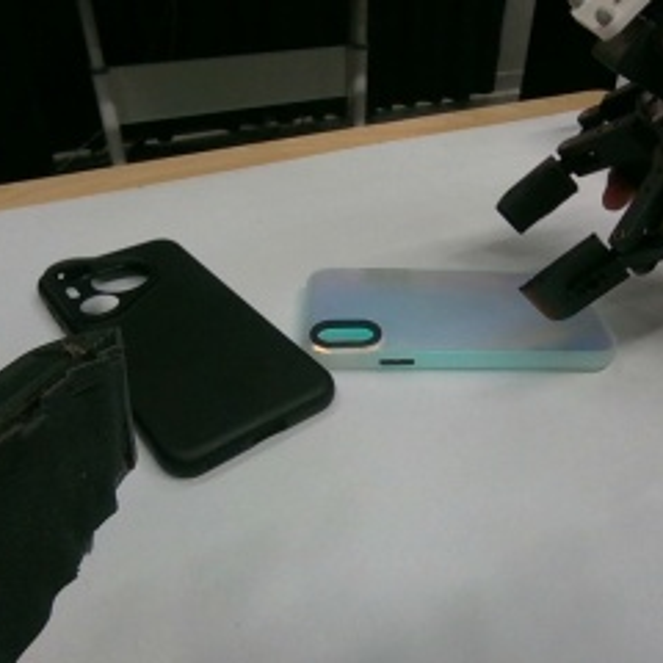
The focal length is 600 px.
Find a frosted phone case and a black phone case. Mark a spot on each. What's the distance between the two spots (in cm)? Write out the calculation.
Frosted phone case: pixel (393, 319), depth: about 28.8 cm
Black phone case: pixel (225, 379), depth: about 25.0 cm
Offset across the image: about 7.6 cm
Depth offset = 28.8 - 25.0 = 3.8 cm
Total distance = sqrt(offset across the image^2 + depth offset^2) = sqrt(7.6^2 + 3.8^2) = 8.5 cm
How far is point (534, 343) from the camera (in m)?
0.28
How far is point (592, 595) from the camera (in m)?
0.19
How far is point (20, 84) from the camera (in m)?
1.42
